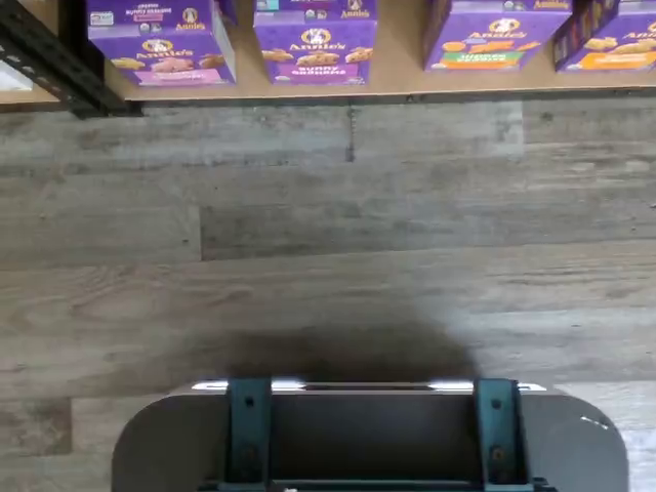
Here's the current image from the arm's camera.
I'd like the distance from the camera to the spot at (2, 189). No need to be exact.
37 in
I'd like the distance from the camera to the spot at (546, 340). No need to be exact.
37 in
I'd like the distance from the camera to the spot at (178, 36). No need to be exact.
27 in
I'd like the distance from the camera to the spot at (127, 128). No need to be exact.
38 in
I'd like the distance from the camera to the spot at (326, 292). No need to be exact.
37 in
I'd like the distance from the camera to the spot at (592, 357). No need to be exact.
37 in
